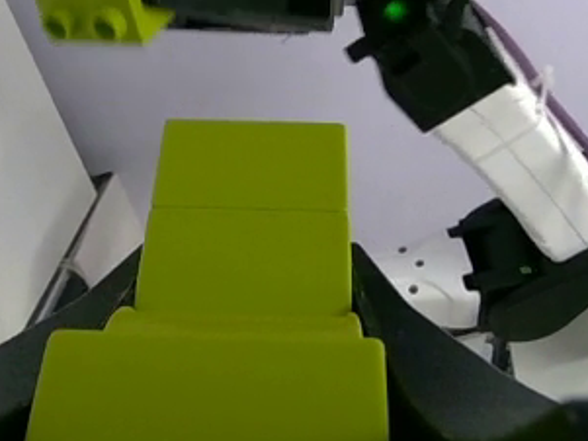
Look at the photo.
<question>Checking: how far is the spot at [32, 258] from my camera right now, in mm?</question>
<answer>about 645 millimetres</answer>
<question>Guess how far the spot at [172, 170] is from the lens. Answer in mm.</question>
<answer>about 118 millimetres</answer>
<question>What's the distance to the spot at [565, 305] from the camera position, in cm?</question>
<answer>about 54.2 centimetres</answer>
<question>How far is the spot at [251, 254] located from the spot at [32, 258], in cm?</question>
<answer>about 57.8 centimetres</answer>
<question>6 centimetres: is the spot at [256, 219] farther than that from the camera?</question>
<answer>yes</answer>
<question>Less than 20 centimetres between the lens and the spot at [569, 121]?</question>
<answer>no</answer>
